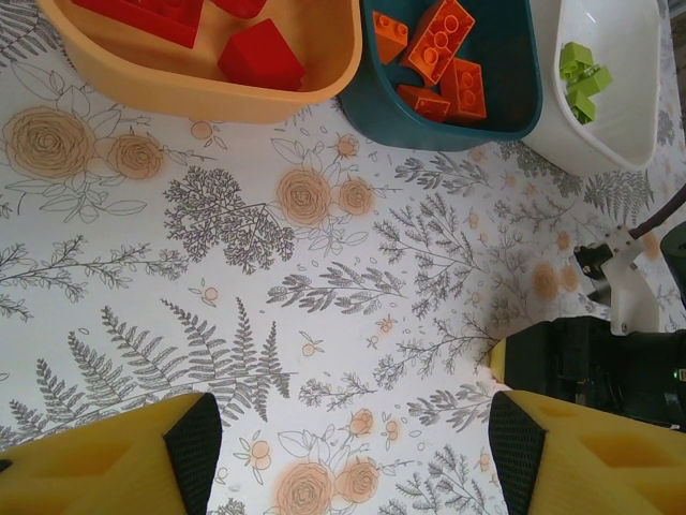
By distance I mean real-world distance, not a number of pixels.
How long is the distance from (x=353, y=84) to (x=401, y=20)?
0.118 m

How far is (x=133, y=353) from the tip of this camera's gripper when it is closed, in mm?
180

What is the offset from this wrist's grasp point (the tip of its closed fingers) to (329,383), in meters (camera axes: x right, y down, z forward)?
(-0.013, 0.050, 0.188)

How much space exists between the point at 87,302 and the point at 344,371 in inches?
6.39

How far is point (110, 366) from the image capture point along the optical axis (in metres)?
0.221

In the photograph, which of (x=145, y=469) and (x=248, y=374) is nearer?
(x=145, y=469)

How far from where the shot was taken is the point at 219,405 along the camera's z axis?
9.68 inches

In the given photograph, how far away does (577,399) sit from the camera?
0.276 m

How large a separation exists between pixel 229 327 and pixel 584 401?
0.230 metres

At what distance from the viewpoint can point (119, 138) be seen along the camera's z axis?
23.7 cm

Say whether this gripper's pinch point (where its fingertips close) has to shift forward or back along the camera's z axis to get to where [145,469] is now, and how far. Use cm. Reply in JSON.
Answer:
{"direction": "back", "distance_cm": 3.1}

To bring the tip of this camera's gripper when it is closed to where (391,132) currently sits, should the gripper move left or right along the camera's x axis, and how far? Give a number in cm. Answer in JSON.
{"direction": "right", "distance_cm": 2.9}

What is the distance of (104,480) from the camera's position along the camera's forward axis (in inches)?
2.29

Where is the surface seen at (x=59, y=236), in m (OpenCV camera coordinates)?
(-0.151, -0.011, 0.217)

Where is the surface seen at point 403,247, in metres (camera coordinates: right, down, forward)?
(0.044, -0.008, 0.326)

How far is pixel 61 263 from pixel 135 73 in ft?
0.350

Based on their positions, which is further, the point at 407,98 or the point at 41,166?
the point at 407,98

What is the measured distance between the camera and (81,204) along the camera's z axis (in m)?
0.224

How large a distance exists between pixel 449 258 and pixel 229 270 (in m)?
0.182

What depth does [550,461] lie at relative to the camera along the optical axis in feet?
0.219

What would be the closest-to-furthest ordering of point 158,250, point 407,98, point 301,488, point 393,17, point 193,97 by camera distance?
point 193,97
point 158,250
point 301,488
point 407,98
point 393,17

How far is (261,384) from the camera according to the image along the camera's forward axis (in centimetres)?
25.9

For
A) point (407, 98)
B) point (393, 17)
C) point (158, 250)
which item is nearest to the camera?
point (158, 250)

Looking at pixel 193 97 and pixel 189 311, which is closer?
pixel 193 97

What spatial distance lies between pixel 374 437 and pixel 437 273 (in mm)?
135

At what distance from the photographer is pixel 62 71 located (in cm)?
22.6

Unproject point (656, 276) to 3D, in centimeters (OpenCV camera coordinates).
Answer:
(38.6, 2.3, 51.5)
